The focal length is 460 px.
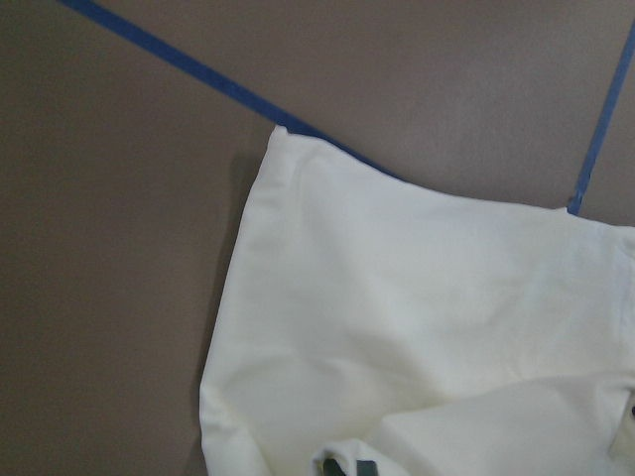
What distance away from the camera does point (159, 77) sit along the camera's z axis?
0.924 feet

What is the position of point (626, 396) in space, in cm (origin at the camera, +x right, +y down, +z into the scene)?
(22.5, 11.4, 33.5)

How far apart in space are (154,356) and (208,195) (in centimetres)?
10.2

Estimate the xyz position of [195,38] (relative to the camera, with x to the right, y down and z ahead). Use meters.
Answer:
(-0.076, -0.126, 0.288)

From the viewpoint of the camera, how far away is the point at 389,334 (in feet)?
0.97

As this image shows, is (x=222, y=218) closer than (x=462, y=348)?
Yes

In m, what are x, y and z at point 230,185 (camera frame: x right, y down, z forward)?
(-0.055, -0.034, 0.288)

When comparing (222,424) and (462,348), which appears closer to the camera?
(222,424)

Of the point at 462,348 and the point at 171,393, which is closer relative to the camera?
the point at 171,393

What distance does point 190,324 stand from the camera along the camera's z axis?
28.0cm

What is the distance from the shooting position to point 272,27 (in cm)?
29.9

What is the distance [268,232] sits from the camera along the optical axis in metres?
0.29

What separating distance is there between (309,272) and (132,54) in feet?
0.56

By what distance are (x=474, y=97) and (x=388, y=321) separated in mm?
173

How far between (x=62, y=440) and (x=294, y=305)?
15.2 cm

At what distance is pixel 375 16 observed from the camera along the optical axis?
316 mm

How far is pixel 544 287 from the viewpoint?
12.84 inches

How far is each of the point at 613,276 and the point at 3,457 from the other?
415 mm

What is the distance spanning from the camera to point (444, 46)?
329 millimetres

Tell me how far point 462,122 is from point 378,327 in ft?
0.52

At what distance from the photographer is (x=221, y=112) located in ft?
0.95
